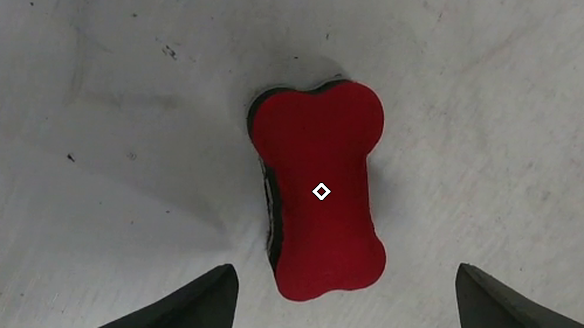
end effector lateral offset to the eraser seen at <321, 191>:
0.7 cm left
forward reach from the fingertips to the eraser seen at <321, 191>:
1.5 cm
